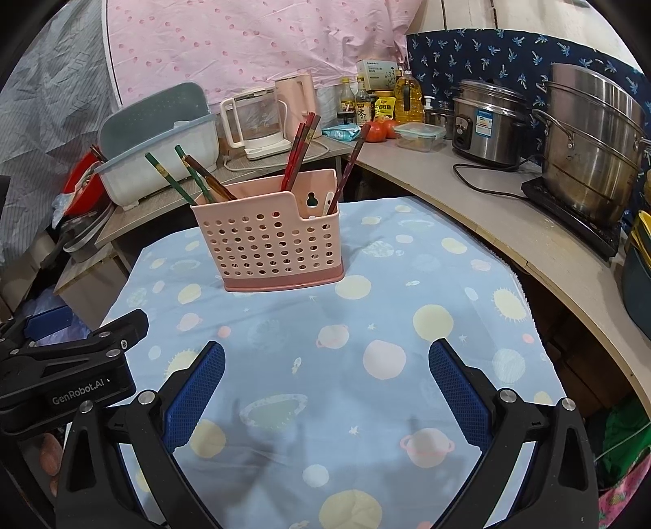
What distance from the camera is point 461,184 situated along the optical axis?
1.671ft

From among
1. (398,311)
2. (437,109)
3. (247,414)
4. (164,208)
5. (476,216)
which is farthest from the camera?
(437,109)

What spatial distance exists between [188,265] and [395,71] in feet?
4.102

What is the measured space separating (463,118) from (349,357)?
72.0 cm

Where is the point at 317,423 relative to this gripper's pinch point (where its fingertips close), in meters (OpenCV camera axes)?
(-0.010, 0.110, 0.087)

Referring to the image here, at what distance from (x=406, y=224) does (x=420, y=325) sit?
0.770 feet

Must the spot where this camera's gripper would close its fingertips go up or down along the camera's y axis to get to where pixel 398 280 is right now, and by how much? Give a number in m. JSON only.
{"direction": "up", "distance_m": 0.026}

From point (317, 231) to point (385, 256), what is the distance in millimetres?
134

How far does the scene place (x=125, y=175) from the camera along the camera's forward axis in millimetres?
504

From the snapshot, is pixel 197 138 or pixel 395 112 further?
pixel 395 112

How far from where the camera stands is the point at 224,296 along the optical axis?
14.22 inches

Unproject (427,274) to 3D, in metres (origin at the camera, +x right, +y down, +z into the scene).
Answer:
(0.147, 0.000, 0.352)

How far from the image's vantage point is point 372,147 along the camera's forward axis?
75.0 centimetres

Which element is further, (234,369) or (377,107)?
(377,107)

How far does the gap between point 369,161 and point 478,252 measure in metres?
0.411

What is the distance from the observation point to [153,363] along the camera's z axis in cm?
27.3

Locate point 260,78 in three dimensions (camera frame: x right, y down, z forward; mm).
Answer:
(-257, -747, 725)

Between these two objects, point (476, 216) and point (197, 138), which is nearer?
point (476, 216)

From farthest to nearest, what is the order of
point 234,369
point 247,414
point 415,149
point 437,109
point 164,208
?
point 437,109 → point 415,149 → point 164,208 → point 234,369 → point 247,414

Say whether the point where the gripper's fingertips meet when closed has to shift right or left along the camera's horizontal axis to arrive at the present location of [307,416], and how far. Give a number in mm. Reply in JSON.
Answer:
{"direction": "left", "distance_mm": 21}

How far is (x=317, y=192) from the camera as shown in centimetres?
33.4

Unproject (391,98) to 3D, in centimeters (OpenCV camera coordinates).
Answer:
(25.4, -69.6, 80.4)

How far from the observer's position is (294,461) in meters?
0.187

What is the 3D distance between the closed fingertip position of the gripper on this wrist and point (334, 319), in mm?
185

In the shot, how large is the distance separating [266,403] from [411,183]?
0.510m

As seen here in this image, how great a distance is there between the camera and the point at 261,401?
238 millimetres

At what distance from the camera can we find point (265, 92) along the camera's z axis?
582 mm
